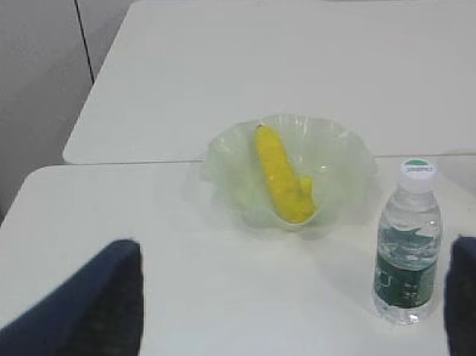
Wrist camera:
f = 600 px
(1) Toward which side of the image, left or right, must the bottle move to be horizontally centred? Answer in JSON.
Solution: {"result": "left"}
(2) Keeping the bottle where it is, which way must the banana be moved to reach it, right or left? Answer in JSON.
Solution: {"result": "right"}
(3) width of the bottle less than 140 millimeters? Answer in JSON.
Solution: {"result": true}
